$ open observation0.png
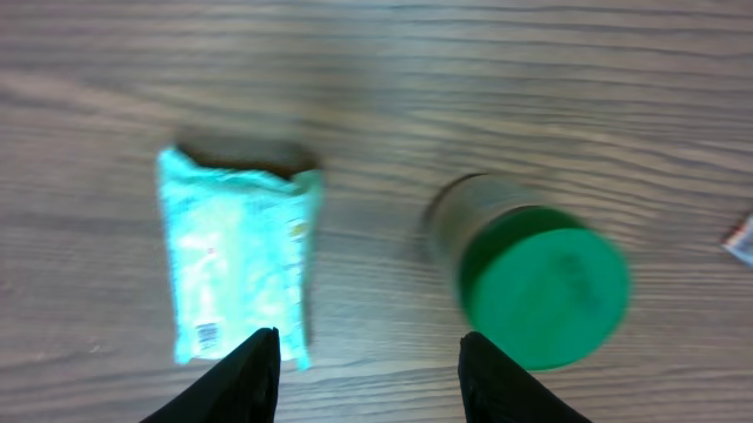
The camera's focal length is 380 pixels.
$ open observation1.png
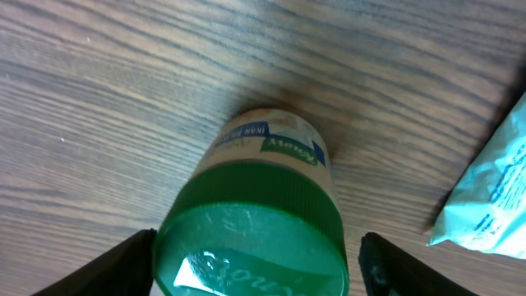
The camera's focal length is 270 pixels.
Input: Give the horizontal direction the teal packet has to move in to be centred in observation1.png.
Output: left
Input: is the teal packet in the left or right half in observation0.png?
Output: left
